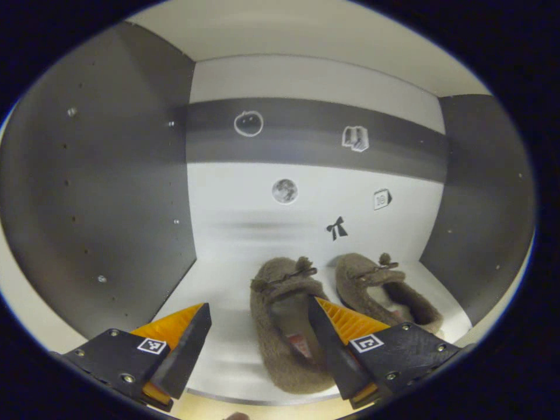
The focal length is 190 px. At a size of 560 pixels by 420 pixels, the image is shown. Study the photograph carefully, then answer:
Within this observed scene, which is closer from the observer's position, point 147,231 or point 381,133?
point 147,231

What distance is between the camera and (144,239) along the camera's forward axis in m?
0.194

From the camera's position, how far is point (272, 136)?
287 millimetres

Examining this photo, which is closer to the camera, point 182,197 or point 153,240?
point 153,240

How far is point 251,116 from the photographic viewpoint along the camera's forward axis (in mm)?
272

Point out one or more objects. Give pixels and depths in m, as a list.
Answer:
- cabinet [95,192]: 0.108 m

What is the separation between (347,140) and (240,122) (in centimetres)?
18.8

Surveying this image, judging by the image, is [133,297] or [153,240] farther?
[153,240]

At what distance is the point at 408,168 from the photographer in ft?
1.023

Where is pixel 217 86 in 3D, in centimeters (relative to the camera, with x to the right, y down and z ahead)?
(-9.8, -25.0, 24.6)

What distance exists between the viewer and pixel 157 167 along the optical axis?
0.211m

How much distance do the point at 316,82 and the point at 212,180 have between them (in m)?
0.279

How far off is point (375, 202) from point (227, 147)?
0.979 ft

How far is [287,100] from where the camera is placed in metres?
0.264

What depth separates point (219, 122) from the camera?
271mm

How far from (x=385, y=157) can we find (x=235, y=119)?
0.281 metres

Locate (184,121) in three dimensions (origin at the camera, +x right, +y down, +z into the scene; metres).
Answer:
(-0.159, -0.177, 0.256)

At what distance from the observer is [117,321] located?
11.2cm
